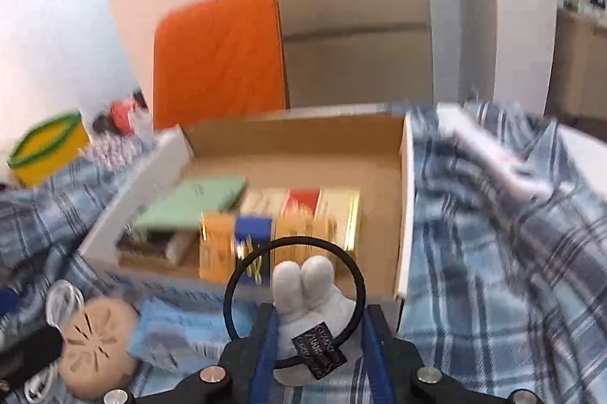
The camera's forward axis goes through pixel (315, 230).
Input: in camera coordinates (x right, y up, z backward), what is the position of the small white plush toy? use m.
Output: (-0.003, -0.024, -0.113)
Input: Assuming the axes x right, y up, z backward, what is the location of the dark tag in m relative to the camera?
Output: (0.000, -0.040, -0.108)
